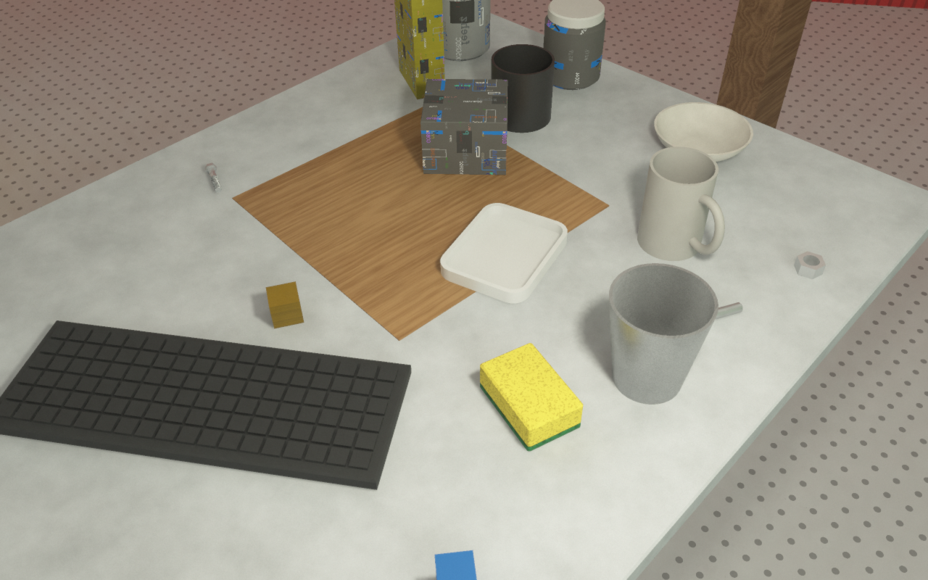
**Looking at this photo, what's the depth of the cup at x=661, y=312? In millimeters, please. Answer in a sentence.**
From the viewpoint of this photo, the cup at x=661, y=312 is 767 millimeters away.

**How far back from the lens is the box at x=465, y=127? In millimeters, please. Answer in a sentence.**
The scene depth at the box at x=465, y=127 is 965 millimeters.

**I need to know which of the surface at x=444, y=167 and the sponge at x=531, y=396 is farther from the camera. Answer in a sentence.**
Comparing the surface at x=444, y=167 with the sponge at x=531, y=396, the object at greater depth is the surface at x=444, y=167.

**Is it more than 540 millimeters from the camera to the bowl at x=704, y=129? Reply YES or NO.**
YES

**Which is the more distant of the surface at x=731, y=417 and the surface at x=566, y=102? Answer in a sentence.**
From the camera's viewpoint, the farther of the surface at x=731, y=417 and the surface at x=566, y=102 is the surface at x=566, y=102.

**Pick the farther one: the surface at x=109, y=479 or the surface at x=800, y=207. Answer in a sentence.**
In this photo, of the surface at x=109, y=479 and the surface at x=800, y=207, the more distant one is the surface at x=800, y=207.

**How far is the cup at x=661, y=312 away from the sponge at x=531, y=396? In millimeters, please. Answer in a sentence.**
The segment joining the cup at x=661, y=312 and the sponge at x=531, y=396 has a length of 149 millimeters.

**Does the surface at x=453, y=170 appear closer to the camera than the surface at x=110, y=18 in this picture? Reply YES or NO.**
YES

